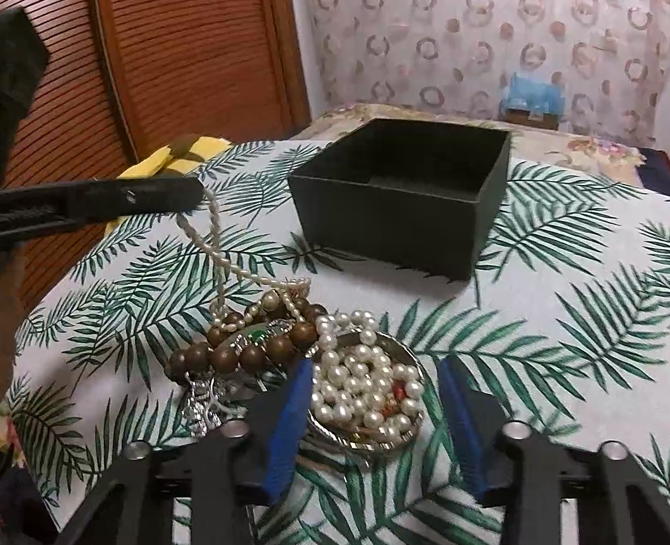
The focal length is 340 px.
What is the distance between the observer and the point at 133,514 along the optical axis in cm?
4.9

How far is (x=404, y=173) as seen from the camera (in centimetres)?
30.2

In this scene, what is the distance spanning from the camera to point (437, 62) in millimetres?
1719

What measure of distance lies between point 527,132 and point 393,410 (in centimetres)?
132.5

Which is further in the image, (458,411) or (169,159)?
(169,159)

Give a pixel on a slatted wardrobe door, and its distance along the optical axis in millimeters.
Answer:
(183, 18), 776 millimeters

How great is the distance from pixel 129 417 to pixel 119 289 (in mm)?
146

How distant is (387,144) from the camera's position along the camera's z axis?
0.976ft

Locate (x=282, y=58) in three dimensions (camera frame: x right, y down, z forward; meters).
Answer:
(-0.245, -0.890, 1.220)

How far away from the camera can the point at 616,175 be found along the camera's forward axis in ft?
2.609

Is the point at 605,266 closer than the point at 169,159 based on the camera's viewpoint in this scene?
Yes

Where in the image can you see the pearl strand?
(214, 250)

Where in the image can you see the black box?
[405,195]

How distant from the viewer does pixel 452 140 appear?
0.260 meters

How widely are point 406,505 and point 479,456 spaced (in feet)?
0.226

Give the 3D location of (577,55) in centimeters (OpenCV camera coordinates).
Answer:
(130.0, -124.4, 125.1)

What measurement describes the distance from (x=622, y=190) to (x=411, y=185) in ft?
0.711

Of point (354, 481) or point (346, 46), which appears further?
point (346, 46)

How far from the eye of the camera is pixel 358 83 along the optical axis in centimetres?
204.7

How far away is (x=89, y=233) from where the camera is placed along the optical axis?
0.759 m

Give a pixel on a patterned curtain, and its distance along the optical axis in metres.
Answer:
(488,12), 1.366 metres

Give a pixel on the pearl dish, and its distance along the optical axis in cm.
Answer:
(372, 394), 13.2 cm
